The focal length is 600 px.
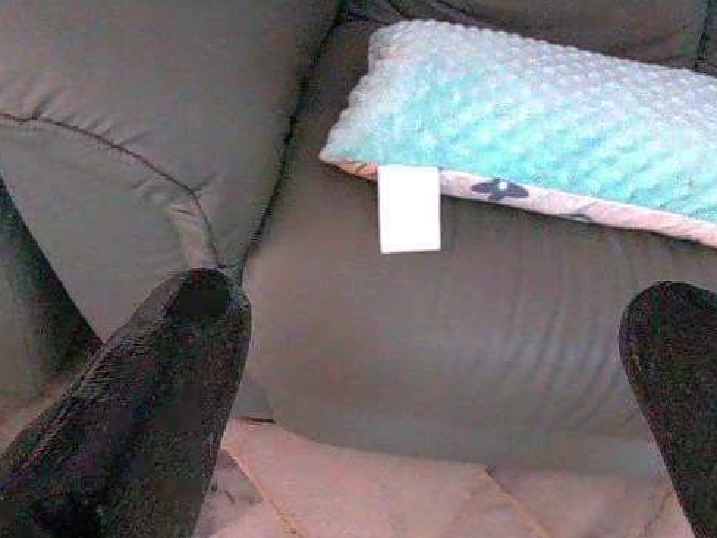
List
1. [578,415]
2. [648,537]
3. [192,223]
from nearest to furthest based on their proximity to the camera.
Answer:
[192,223]
[578,415]
[648,537]

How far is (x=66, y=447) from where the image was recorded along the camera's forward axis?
6.2 cm

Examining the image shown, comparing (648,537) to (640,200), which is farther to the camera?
(648,537)

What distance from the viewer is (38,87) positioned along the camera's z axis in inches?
15.33

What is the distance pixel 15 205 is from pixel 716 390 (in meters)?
0.58

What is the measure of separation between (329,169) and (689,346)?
16.97 inches

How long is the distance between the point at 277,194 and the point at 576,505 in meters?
0.63

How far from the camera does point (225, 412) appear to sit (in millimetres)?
93

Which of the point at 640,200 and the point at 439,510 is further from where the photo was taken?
the point at 439,510

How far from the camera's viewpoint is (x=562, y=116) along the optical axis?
0.47 m

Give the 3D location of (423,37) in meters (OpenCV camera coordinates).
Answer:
(0.057, -0.203, 0.521)

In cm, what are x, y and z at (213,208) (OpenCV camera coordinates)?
(-10.2, -4.2, 42.7)

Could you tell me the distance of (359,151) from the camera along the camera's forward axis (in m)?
0.46

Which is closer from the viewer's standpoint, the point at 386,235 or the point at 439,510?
the point at 386,235

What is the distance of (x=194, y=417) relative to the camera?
0.08 meters

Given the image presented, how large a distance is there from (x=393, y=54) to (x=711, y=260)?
32.1 cm

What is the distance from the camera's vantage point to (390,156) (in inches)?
18.06

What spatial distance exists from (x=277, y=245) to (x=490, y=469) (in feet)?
1.76

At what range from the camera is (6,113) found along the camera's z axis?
1.284 feet

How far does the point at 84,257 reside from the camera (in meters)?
0.52

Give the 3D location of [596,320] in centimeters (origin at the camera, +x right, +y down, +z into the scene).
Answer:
(18.9, 4.1, 46.5)

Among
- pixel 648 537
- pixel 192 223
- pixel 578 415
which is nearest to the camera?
pixel 192 223

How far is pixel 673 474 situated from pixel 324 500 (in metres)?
0.77
